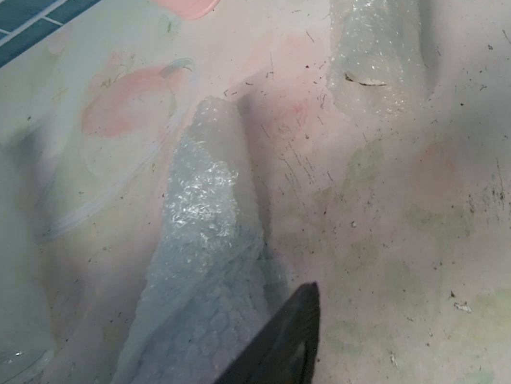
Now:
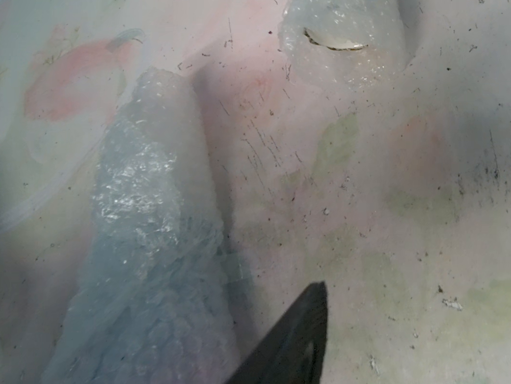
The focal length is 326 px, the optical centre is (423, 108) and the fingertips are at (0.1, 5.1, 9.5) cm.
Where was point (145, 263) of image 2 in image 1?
[206, 262]
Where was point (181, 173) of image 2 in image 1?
[237, 187]
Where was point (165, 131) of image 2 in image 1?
[220, 150]
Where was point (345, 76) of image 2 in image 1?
[373, 107]
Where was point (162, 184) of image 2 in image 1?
[224, 196]
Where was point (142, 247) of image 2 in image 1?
[204, 248]
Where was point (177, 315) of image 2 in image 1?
[231, 308]
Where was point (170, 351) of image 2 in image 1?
[227, 337]
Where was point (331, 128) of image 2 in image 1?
[359, 152]
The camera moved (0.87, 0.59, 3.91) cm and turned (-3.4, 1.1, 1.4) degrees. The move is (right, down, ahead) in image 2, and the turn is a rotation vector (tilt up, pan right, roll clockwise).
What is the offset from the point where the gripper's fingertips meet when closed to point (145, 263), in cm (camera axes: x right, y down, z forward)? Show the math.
Same point in image 1: (206, 262)
Lens distortion: small
With the camera's turn undone = (206, 262) rotated by (3.4, -1.1, -1.4) degrees = (206, 246)
Parallax in x = 206 - 145 = 61 px
Pixels from centre = 206 - 423 = -217 px
Depth = (focal length * move right - pixels from centre * move ahead) / parallax = (326 * 0.87 - (-217) * 3.91) / 61 = (283.62 - (-848.47)) / 61 = 1132.09 / 61 = 18.6 cm
Right of the camera ~ -16.0 cm
Down from the camera ~ 8.2 cm
From the fingertips = (right, down, depth) - fingertips = (-16.0, 8.2, 18.6) - (0.1, 5.1, 9.5) = (-16.1, 3.1, 9.1) cm
Would closing now pinch that exact spot? no
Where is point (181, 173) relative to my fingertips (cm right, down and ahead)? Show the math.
Same point in image 1: (237, 187)
Lens distortion: small
With the camera's turn undone = (237, 187) rotated by (3.4, -1.1, -1.4) degrees = (233, 172)
Parallax in x = 233 - 181 = 52 px
Pixels from centre = 233 - 423 = -190 px
Depth = (focal length * move right - pixels from centre * move ahead) / parallax = (326 * 0.87 - (-190) * 3.91) / 52 = (283.62 - (-742.9)) / 52 = 1026.52 / 52 = 19.7 cm
Right of the camera ~ -14.7 cm
Down from the camera ~ 3.7 cm
From the fingertips = (right, down, depth) - fingertips = (-14.7, 3.7, 19.7) - (0.1, 5.1, 9.5) = (-14.8, -1.4, 10.2) cm
Would closing now pinch that exact spot? no
